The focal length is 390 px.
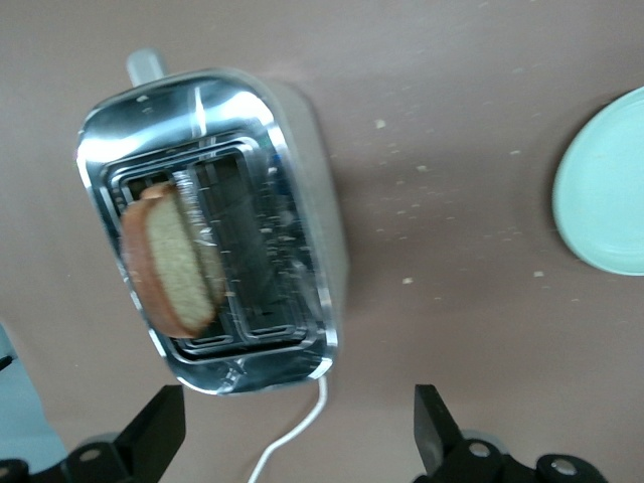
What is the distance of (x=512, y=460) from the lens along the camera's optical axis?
106 millimetres

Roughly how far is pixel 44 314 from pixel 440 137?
56.9 cm

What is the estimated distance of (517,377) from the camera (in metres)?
0.500

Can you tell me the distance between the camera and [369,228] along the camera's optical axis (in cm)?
45.2

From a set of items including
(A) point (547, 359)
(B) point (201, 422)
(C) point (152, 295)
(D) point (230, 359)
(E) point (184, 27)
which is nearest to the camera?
(C) point (152, 295)

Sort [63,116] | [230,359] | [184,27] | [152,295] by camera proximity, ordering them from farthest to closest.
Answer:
[63,116] > [184,27] > [230,359] > [152,295]

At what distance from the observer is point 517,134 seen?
40.3 cm

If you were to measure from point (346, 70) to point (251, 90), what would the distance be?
7.35 inches

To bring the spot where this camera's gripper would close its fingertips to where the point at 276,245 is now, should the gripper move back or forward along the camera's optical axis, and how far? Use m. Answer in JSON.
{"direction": "forward", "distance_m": 0.112}

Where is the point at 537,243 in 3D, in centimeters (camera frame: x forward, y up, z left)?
(43.9, 0.3, -24.1)

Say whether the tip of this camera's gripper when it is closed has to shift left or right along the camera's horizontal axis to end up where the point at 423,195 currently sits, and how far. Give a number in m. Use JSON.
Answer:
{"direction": "right", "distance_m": 0.119}

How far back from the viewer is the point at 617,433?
514 millimetres

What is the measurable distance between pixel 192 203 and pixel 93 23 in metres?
0.287

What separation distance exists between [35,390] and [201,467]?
27.9cm

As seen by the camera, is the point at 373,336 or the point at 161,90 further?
the point at 373,336

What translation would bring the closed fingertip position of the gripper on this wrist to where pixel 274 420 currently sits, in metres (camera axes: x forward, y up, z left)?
(0.399, -0.191, 0.064)

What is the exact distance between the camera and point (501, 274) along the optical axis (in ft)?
1.494

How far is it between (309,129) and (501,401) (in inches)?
16.91

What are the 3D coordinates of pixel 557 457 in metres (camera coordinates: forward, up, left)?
(0.100, -0.055, -0.060)

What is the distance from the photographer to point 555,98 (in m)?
0.388

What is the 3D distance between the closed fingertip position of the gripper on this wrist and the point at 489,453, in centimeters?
8.3

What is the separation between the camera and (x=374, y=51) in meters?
0.391

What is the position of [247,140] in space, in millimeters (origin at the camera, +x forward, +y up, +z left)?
(254, 69, 51)

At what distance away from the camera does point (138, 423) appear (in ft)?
0.394

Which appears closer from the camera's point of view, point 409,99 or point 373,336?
point 409,99

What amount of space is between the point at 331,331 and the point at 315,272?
0.170 ft

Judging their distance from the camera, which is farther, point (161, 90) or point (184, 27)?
point (184, 27)
